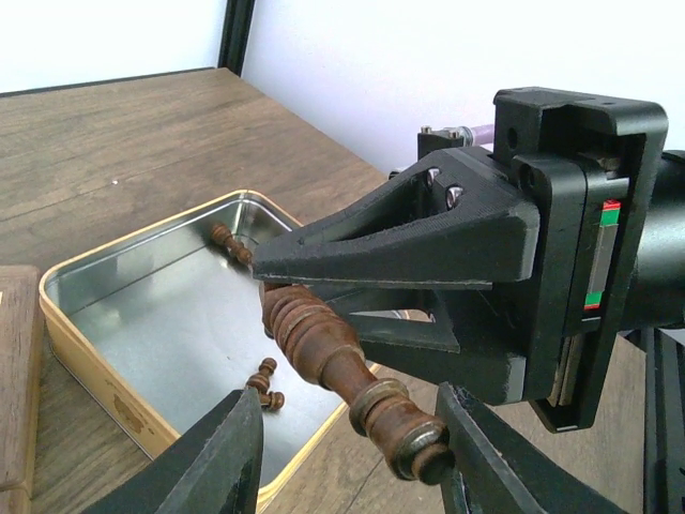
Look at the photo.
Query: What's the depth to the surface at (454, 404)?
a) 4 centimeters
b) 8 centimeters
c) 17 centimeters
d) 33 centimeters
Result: b
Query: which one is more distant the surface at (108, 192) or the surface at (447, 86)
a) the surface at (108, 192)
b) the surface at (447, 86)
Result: b
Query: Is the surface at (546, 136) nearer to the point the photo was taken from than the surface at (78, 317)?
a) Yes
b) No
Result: a
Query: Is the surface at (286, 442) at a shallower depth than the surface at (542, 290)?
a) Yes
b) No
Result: b
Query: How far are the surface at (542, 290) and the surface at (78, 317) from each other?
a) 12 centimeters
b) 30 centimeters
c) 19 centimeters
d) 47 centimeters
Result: b
